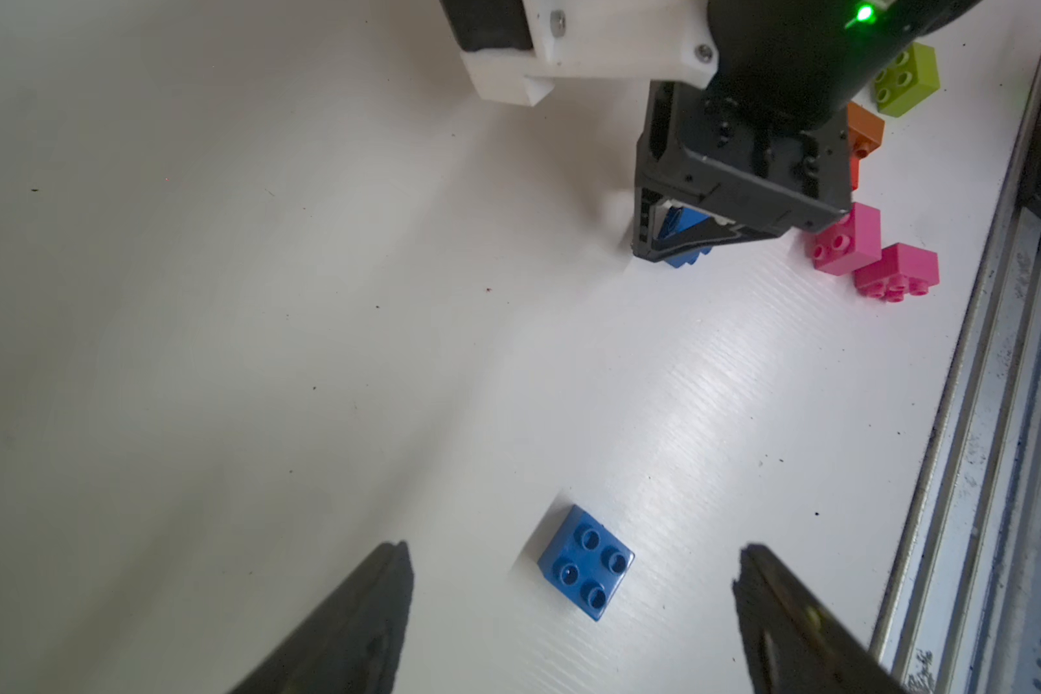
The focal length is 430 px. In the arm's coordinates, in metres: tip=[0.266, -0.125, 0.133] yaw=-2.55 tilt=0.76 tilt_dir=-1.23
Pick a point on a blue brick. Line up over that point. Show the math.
Blue brick: at (586, 560)
Going straight down, the gripper lands at: (516, 499)
Gap right in the picture ≈ 0.031 m
Gap up in the picture ≈ -0.023 m
Picture right, in the arm's axes = (cos(yaw), sin(yaw)) = (cos(-2.55), sin(-2.55)) = (-0.830, -0.558)
Picture up, in the arm's axes = (-sin(yaw), cos(yaw)) = (0.558, -0.830)
Move = gap right × picture right + gap up × picture up = 0.031 × (-0.830, -0.558) + (-0.023) × (0.558, -0.830) = (-0.039, 0.002) m
New position = tip + move = (0.266, -0.125) + (-0.039, 0.002) = (0.227, -0.123) m
Distance to move = √((-0.039)² + 0.002²) = 0.039 m
Already lined up (within 0.02 m)? 0.039 ≥ 0.02, so no
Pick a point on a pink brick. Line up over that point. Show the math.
Pink brick: at (902, 275)
Going straight down, the gripper lands at: (516, 499)
Gap right in the picture ≈ 0.228 m
Gap up in the picture ≈ 0.117 m
Picture right, in the arm's axes = (cos(yaw), sin(yaw)) = (cos(-2.55), sin(-2.55)) = (-0.830, -0.558)
Picture up, in the arm's axes = (-sin(yaw), cos(yaw)) = (0.558, -0.830)
Move = gap right × picture right + gap up × picture up = 0.228 × (-0.830, -0.558) + 0.117 × (0.558, -0.830) = (-0.124, -0.224) m
New position = tip + move = (0.266, -0.125) + (-0.124, -0.224) = (0.142, -0.349) m
Distance to move = √((-0.124)² + (-0.224)²) = 0.256 m
Already lined up (within 0.02 m)? 0.256 ≥ 0.02, so no
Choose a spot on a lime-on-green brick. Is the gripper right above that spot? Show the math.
Lime-on-green brick: at (906, 83)
Going straight down, the gripper lands at: (516, 499)
Gap right in the picture ≈ 0.264 m
Gap up in the picture ≈ 0.254 m
Picture right, in the arm's axes = (cos(yaw), sin(yaw)) = (cos(-2.55), sin(-2.55)) = (-0.830, -0.558)
Picture up, in the arm's axes = (-sin(yaw), cos(yaw)) = (0.558, -0.830)
Move = gap right × picture right + gap up × picture up = 0.264 × (-0.830, -0.558) + 0.254 × (0.558, -0.830) = (-0.077, -0.358) m
New position = tip + move = (0.266, -0.125) + (-0.077, -0.358) = (0.189, -0.483) m
Distance to move = √((-0.077)² + (-0.358)²) = 0.366 m
Lined up (within 0.02 m)? 0.366 ≥ 0.02, so no
